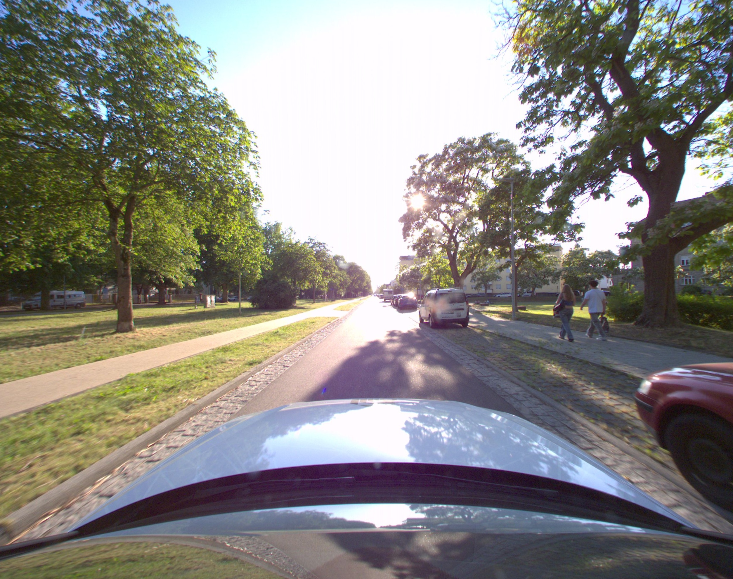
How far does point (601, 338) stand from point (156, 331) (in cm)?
1433

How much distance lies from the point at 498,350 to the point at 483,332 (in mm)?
3617

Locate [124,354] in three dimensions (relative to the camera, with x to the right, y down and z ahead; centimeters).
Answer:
(-592, 158, 699)

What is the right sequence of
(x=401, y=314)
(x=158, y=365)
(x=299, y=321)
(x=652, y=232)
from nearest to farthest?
(x=158, y=365), (x=652, y=232), (x=299, y=321), (x=401, y=314)

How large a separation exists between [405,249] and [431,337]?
2348 centimetres

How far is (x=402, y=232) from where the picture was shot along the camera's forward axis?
30.6 m

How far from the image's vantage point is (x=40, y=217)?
8.60 m

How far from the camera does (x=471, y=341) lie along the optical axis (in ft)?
28.8

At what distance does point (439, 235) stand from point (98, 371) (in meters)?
25.0

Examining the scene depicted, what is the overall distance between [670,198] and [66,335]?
61.4 ft

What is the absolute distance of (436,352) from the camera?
7.37 metres

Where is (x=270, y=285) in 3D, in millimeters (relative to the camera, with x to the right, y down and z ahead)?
(-8888, -360, 26432)

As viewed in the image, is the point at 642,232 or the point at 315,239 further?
the point at 315,239

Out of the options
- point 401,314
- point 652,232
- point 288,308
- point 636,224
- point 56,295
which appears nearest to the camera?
point 652,232

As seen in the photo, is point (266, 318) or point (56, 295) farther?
point (56, 295)

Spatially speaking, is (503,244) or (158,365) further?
(503,244)

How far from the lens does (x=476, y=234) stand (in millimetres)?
25887

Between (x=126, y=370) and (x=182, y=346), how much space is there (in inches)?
108

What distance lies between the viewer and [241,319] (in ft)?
52.3

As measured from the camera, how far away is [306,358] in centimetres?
703

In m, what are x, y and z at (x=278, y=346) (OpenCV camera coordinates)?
(-2.57, 1.64, 8.33)

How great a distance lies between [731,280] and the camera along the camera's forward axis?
40.4 meters

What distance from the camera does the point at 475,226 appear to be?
23.1 metres
